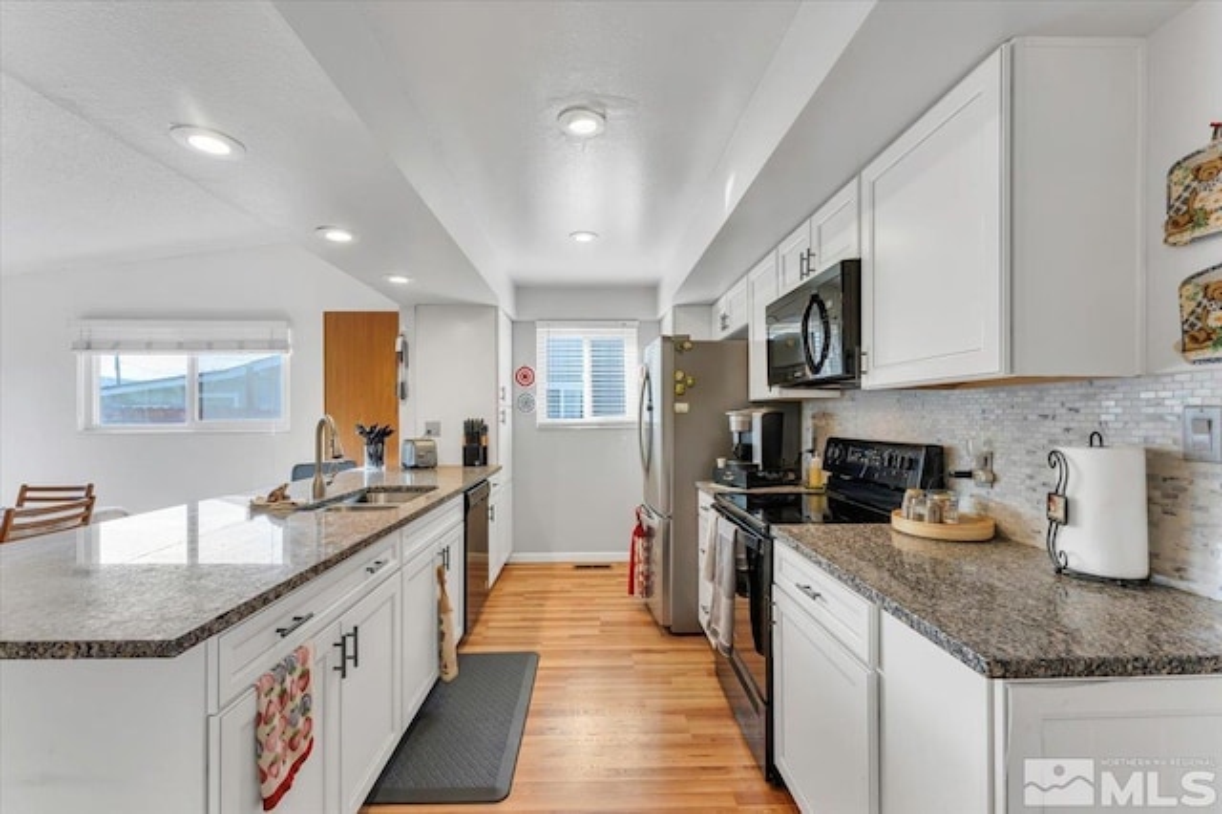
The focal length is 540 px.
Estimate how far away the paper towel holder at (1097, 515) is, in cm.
125.1
